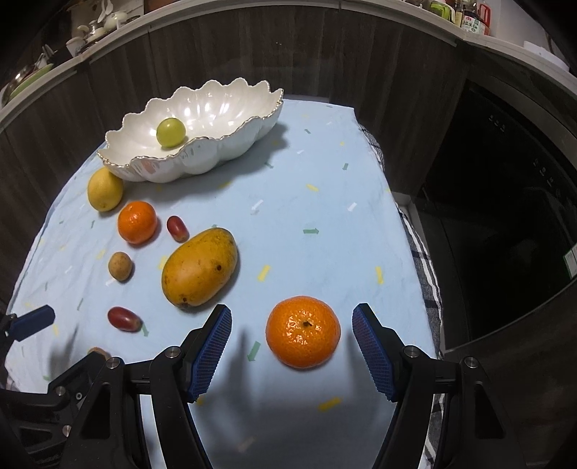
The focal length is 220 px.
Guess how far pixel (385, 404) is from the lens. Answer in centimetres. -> 11.3
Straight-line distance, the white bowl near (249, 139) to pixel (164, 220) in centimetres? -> 12.8
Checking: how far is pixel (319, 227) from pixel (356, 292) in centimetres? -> 7.0
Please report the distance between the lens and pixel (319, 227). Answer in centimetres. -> 20.4
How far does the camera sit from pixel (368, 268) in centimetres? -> 17.9
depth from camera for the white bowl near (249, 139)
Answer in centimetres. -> 22.1
